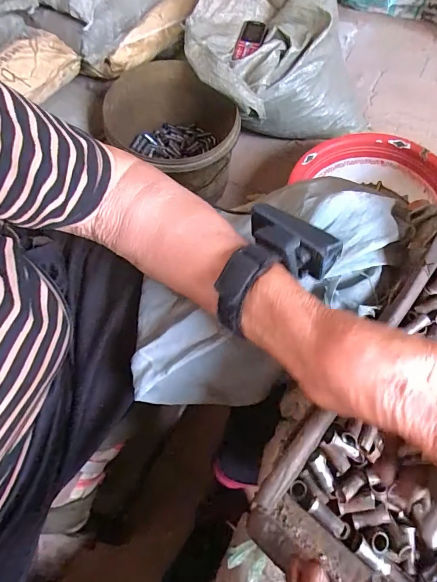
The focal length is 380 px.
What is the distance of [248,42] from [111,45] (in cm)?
29.3

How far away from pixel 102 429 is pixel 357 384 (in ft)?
0.911

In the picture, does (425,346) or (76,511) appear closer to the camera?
(425,346)

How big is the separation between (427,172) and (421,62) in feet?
1.730

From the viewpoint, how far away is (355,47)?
43.38 inches

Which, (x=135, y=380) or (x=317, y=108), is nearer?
(x=135, y=380)

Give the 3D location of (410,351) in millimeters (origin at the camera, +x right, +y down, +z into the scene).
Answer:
(105, 32, 200)

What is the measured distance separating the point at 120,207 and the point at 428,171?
757 millimetres

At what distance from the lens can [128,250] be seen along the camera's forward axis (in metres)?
0.318

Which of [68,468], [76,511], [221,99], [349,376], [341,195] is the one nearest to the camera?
[349,376]

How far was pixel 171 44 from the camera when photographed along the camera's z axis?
91.2 centimetres

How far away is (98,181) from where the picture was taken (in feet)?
0.973

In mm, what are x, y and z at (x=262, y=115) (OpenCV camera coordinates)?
(94, -373, 751)

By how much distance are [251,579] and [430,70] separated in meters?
1.270

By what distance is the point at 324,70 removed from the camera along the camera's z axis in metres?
0.779

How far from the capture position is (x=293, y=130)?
2.997 ft

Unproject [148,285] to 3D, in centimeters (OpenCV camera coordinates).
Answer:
(-5.8, -1.0, 36.0)

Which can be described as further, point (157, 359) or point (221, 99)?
point (221, 99)

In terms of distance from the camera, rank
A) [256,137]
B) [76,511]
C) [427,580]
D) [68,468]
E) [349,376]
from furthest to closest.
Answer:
[256,137]
[76,511]
[68,468]
[427,580]
[349,376]

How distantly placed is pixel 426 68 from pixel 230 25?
65.3cm

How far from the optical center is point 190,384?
0.374m

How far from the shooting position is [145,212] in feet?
0.969

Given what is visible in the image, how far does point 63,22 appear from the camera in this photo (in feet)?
2.423
